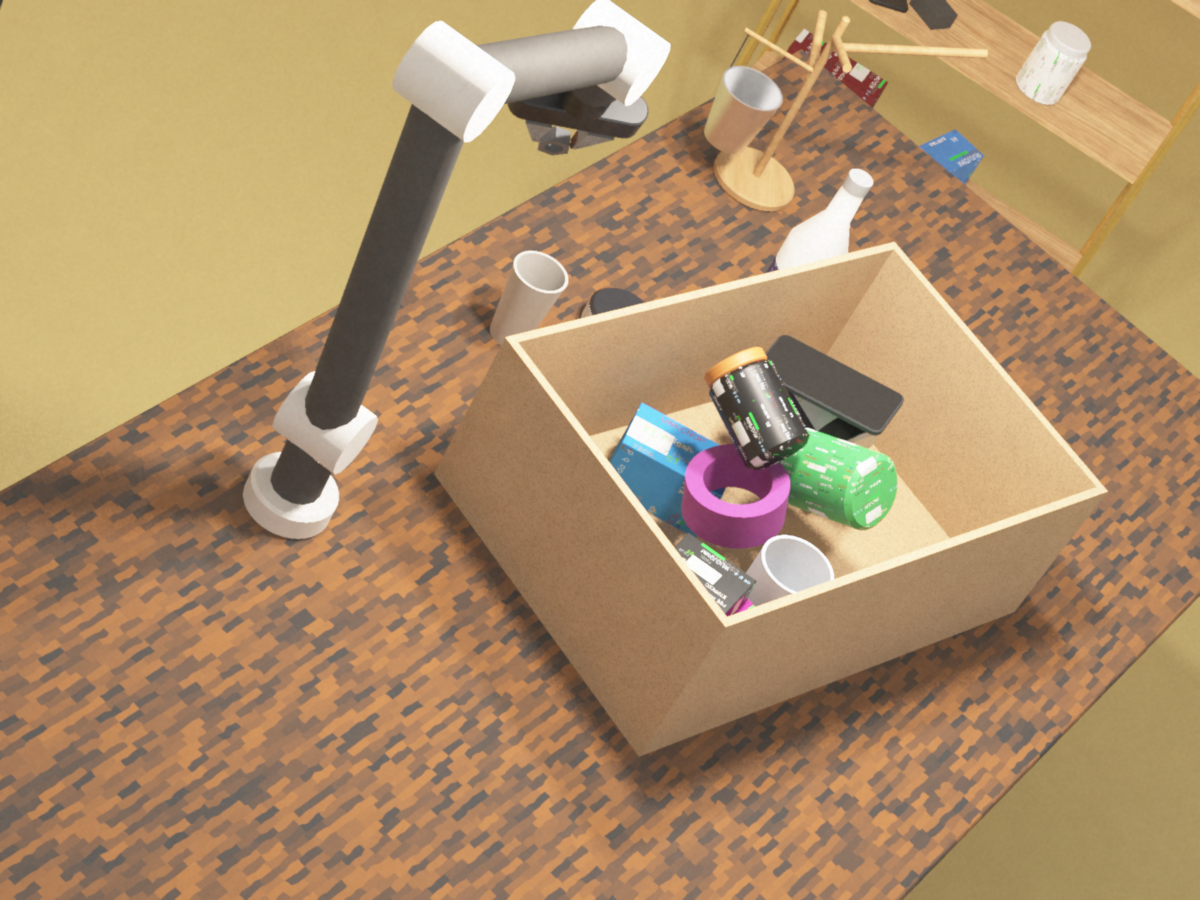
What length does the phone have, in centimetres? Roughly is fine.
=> about 16 centimetres
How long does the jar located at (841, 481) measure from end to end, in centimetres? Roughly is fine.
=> about 13 centimetres
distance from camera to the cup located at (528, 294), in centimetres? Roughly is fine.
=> about 316 centimetres
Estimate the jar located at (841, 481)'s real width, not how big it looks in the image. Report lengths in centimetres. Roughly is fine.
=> about 9 centimetres
